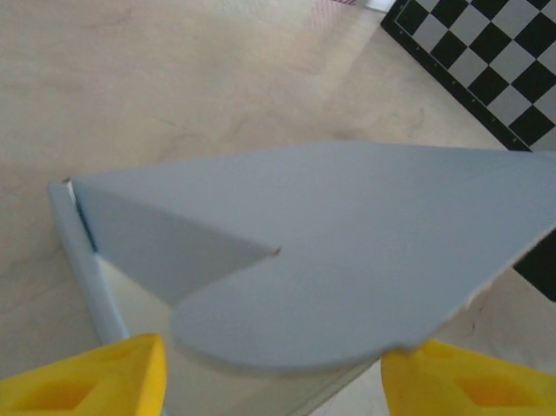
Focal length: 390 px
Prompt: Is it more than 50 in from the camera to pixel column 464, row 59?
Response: no

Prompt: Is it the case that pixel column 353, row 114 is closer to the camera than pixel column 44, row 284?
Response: no

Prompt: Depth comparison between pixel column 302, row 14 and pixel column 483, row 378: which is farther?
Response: pixel column 302, row 14

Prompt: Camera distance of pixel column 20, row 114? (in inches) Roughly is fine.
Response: 8 in

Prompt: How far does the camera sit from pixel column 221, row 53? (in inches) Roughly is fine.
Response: 14 in

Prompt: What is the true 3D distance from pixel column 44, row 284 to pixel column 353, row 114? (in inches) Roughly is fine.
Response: 12 in

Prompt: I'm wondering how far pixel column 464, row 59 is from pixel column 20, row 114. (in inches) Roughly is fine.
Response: 22 in

